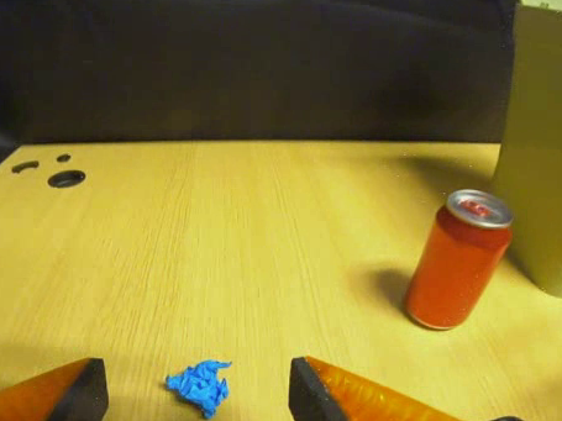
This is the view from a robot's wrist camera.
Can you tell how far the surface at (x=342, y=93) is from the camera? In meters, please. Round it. 0.55 meters or so.
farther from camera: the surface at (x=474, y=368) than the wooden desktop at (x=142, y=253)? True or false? false
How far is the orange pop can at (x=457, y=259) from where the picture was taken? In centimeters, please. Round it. Close to 27 centimeters.
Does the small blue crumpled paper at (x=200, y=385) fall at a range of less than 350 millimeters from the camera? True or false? true
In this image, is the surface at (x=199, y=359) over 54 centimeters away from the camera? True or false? false
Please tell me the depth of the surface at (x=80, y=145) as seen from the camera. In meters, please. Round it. Close to 0.56 meters.
